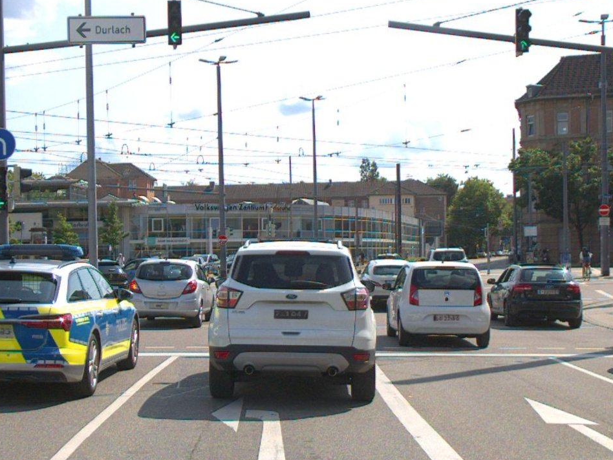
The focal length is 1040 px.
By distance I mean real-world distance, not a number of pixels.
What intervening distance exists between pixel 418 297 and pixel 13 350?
9.67 metres

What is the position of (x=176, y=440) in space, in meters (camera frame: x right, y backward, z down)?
(-1.08, -8.67, 1.68)

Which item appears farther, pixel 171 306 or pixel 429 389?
pixel 171 306

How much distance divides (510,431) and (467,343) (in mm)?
10268

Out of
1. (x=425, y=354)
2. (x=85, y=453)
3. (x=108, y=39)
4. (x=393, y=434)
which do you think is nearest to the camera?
(x=85, y=453)

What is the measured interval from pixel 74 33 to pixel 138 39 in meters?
1.24

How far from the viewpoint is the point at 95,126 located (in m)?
27.3

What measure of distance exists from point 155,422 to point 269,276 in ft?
6.12

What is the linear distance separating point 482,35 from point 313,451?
47.4 ft

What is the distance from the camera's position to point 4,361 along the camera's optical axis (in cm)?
1014

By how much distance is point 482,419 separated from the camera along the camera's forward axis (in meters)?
10.2

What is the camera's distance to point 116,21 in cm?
2001

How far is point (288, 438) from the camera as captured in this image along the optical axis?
9019mm

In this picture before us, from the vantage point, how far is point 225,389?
1102cm

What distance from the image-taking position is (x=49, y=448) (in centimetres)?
821

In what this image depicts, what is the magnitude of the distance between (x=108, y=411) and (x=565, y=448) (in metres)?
4.37

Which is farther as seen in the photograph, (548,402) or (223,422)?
(548,402)

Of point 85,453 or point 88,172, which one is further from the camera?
point 88,172

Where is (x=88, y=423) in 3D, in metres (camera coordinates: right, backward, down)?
(-2.04, -9.63, 1.72)

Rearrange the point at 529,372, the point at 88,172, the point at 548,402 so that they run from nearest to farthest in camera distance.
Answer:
the point at 548,402 < the point at 529,372 < the point at 88,172

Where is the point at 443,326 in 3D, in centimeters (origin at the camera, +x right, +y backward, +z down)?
(237, -1834, 160)

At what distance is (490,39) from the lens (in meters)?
21.2

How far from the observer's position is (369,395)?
36.1ft
